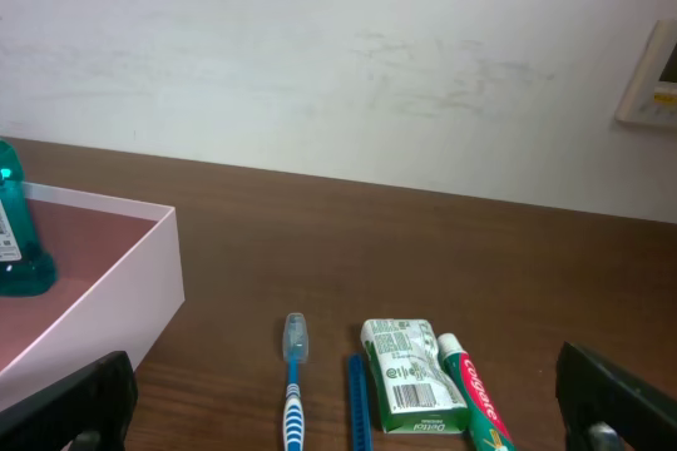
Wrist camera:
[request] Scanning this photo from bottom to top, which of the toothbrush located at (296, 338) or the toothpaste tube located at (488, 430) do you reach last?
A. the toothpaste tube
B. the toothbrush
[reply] B
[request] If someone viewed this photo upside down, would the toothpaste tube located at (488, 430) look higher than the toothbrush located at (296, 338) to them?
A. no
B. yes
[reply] B
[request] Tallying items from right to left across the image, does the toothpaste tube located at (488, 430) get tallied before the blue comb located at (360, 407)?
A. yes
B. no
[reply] A
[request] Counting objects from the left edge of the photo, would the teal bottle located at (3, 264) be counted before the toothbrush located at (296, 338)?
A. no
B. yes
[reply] B
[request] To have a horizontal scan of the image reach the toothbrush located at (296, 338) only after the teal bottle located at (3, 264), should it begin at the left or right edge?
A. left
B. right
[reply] A
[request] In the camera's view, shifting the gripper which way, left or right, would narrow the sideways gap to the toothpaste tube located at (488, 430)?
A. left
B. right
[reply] B
